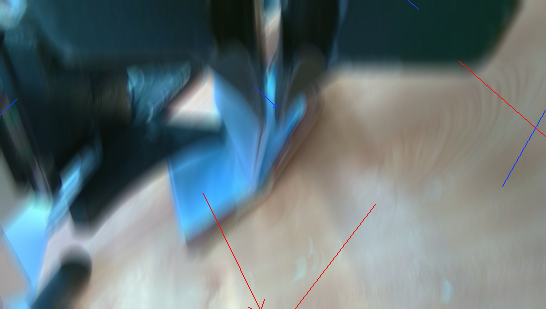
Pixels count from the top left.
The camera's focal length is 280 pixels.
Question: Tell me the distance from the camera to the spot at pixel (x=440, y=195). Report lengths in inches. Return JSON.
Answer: {"value_in": 4.7}

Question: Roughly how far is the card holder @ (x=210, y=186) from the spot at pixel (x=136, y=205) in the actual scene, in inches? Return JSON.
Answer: {"value_in": 6.0}

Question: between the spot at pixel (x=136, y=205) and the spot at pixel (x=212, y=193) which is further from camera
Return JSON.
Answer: {"value": "spot at pixel (x=136, y=205)"}

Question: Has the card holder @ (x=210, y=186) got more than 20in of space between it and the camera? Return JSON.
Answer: {"value": false}

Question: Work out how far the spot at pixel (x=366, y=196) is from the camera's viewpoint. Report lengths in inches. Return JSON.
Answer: {"value_in": 5.5}

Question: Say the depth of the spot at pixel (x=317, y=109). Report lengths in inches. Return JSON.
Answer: {"value_in": 7.0}

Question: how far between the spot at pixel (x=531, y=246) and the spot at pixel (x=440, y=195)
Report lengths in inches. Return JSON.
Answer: {"value_in": 1.3}

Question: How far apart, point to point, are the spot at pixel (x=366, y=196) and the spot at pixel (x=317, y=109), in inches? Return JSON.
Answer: {"value_in": 2.6}

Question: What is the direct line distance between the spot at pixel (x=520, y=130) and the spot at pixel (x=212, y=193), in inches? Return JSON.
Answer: {"value_in": 7.1}

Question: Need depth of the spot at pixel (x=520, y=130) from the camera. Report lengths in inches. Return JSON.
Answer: {"value_in": 4.2}

